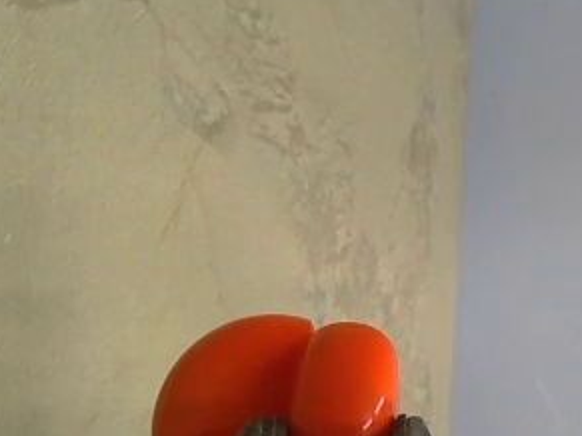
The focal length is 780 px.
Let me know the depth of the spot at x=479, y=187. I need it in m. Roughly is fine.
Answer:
Approximately 0.78 m.
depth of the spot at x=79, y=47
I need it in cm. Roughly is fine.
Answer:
Looks like 26 cm.
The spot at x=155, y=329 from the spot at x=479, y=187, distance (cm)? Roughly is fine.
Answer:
It comes to 54 cm.
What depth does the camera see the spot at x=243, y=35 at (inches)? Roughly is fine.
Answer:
The depth is 14 in.
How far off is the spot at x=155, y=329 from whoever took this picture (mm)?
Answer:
Its depth is about 295 mm.
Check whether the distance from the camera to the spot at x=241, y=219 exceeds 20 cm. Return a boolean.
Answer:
true
